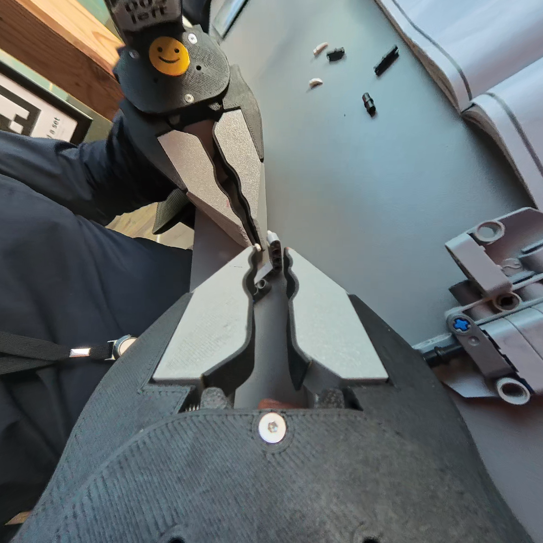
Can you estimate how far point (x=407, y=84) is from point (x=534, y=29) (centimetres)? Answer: 5.5 centimetres.
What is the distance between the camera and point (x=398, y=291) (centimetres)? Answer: 11.5 centimetres.
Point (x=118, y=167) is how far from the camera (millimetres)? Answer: 302 millimetres.
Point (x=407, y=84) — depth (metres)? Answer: 0.143 metres.
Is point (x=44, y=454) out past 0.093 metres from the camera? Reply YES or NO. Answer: YES.
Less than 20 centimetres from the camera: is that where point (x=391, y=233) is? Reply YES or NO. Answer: YES.
